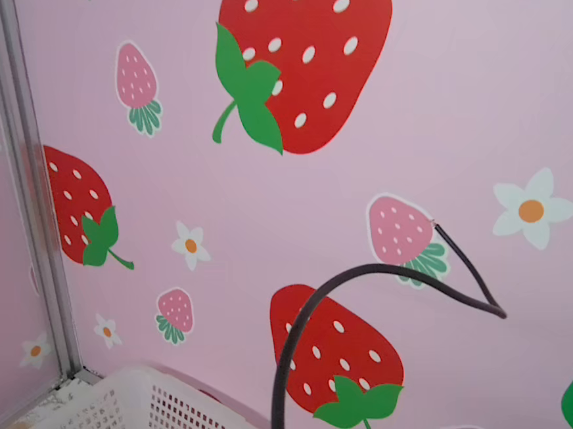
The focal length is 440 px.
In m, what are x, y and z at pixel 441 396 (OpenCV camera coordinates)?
(0.166, 0.185, 0.460)

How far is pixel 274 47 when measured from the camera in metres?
0.453

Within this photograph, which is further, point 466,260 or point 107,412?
point 107,412

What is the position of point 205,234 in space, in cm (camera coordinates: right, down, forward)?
(-10.4, 2.7, 56.2)

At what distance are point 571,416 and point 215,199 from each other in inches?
16.79

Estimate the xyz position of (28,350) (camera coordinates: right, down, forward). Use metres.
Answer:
(-0.438, 0.219, 0.723)

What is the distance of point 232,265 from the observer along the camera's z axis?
1.820 feet

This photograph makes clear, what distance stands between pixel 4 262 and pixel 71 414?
26.2cm

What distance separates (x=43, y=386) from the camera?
75.6 centimetres

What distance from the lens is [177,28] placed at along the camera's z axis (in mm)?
498

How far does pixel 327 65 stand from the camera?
43.2 centimetres

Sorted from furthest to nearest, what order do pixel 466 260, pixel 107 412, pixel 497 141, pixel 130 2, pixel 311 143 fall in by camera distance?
pixel 107 412 > pixel 130 2 > pixel 311 143 > pixel 466 260 > pixel 497 141

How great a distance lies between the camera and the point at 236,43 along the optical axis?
0.471 metres

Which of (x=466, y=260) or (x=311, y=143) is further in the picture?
(x=311, y=143)

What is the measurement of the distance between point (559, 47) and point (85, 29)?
504mm

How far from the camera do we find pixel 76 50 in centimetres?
57.6

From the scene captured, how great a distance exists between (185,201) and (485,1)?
0.372 m

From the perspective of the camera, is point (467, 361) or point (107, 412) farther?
point (107, 412)

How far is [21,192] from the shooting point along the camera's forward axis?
0.660m

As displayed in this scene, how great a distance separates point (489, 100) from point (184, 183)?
347 millimetres

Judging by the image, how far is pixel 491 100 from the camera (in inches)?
14.69

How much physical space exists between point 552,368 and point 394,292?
157mm

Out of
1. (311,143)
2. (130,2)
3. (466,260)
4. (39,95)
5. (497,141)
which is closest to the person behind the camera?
(497,141)
